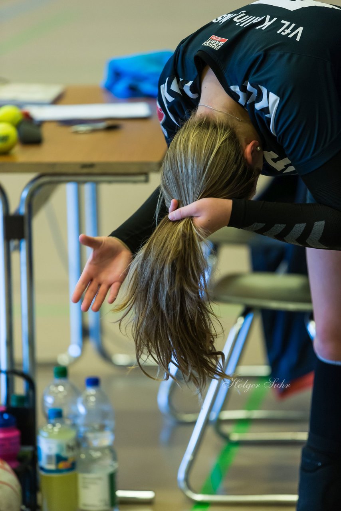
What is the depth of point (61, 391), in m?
5.62
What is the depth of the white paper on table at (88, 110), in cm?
574.6
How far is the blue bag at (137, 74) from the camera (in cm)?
600.3
